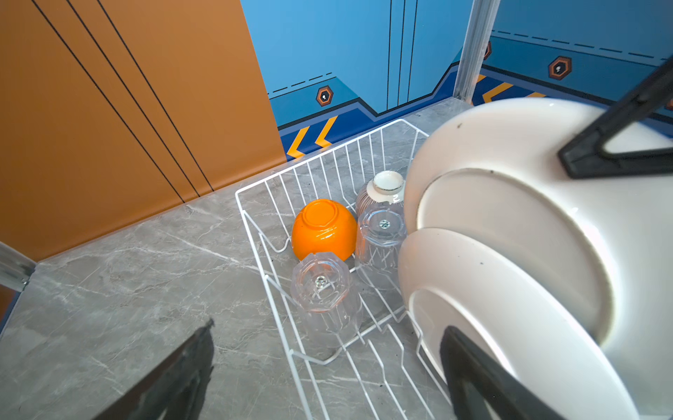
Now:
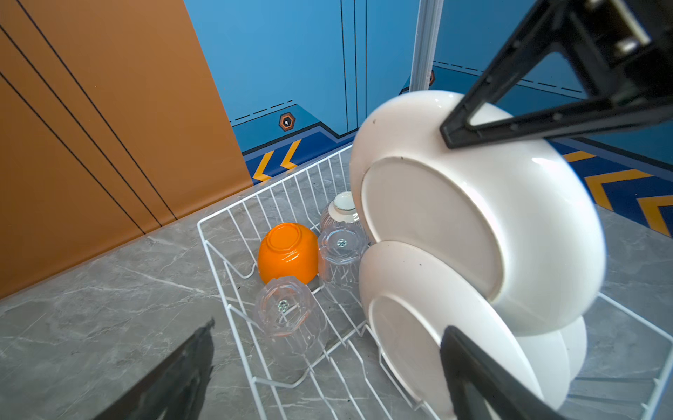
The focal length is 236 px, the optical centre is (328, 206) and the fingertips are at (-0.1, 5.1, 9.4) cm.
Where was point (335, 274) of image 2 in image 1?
[374, 256]
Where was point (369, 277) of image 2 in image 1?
[411, 266]
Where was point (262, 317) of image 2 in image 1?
[299, 291]
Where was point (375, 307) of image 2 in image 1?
[417, 299]
